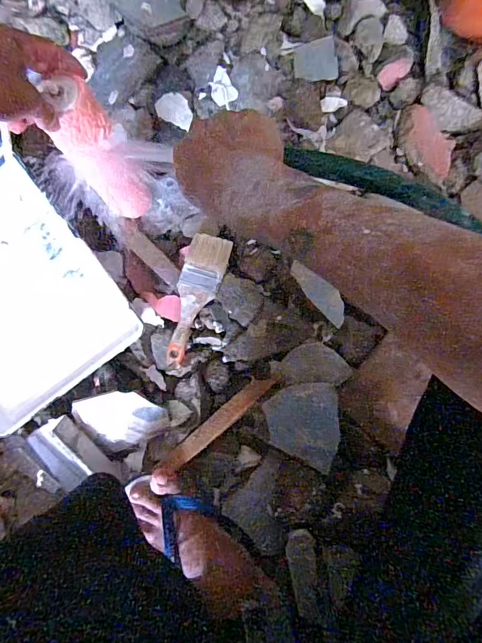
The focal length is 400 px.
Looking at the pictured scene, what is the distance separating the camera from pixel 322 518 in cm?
52.3

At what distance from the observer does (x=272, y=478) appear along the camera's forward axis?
1.823 ft

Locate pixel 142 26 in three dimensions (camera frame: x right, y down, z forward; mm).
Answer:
(-154, -461, 618)

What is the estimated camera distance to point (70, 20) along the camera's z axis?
66.5 cm

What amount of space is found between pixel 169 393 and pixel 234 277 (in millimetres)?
202

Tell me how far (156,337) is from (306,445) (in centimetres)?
27.3

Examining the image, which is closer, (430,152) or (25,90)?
(25,90)

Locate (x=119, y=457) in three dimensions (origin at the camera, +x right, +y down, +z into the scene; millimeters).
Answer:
(-182, 204, 594)

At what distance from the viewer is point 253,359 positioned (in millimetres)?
588

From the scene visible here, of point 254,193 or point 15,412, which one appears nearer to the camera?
point 254,193

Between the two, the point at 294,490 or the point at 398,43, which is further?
the point at 398,43

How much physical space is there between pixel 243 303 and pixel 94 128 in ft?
0.963

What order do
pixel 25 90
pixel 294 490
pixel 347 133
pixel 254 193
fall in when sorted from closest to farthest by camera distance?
pixel 254 193, pixel 25 90, pixel 294 490, pixel 347 133

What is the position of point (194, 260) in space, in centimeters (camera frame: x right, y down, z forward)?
(-6.8, -8.9, 57.9)

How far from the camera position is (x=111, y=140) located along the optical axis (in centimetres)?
43.5

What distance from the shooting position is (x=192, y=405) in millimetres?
576

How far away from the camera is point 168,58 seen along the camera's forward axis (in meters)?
0.626

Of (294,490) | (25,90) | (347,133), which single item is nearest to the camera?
(25,90)

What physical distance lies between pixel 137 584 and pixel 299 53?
704mm

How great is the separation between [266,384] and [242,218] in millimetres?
335

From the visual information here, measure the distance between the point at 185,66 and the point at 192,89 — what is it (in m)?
0.037

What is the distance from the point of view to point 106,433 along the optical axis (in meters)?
0.578

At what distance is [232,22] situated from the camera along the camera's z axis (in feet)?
2.057
